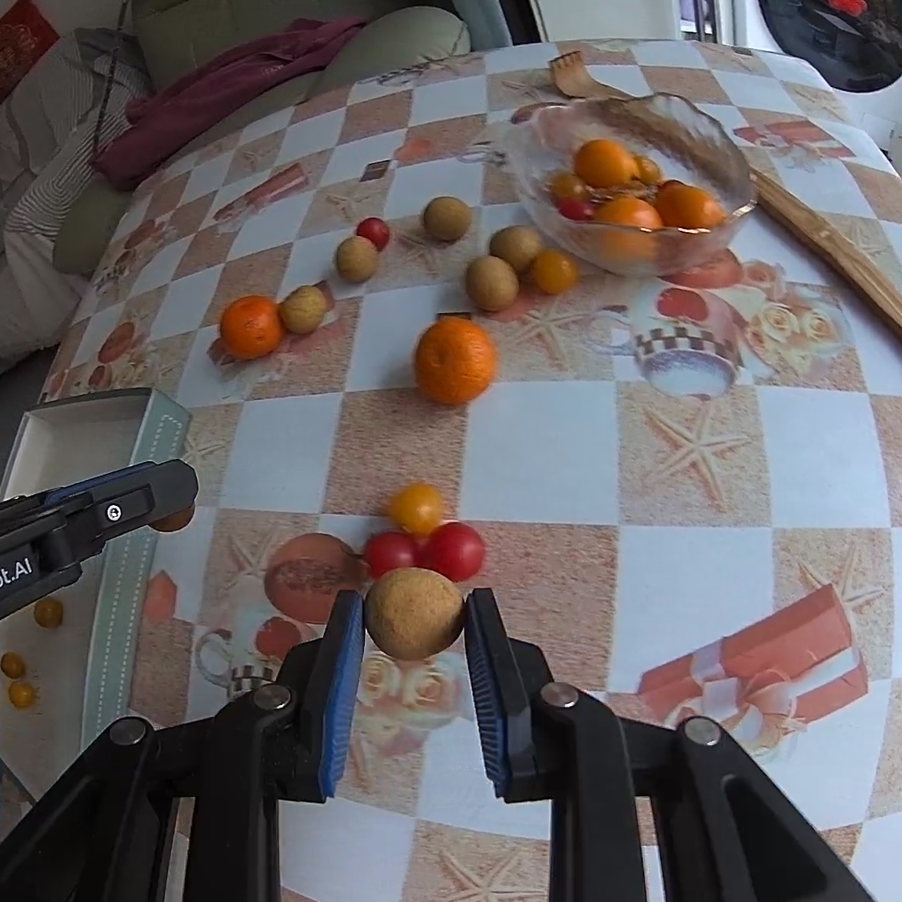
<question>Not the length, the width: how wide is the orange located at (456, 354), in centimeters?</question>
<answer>about 3.4 centimeters</answer>
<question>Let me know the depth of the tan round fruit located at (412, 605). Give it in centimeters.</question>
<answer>about 11.4 centimeters</answer>
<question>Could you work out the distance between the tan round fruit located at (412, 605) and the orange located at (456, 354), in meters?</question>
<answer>about 0.110 meters</answer>
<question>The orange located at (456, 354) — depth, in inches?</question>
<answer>about 7.4 inches</answer>
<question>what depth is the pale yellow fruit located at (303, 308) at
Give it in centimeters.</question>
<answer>about 24.2 centimeters</answer>
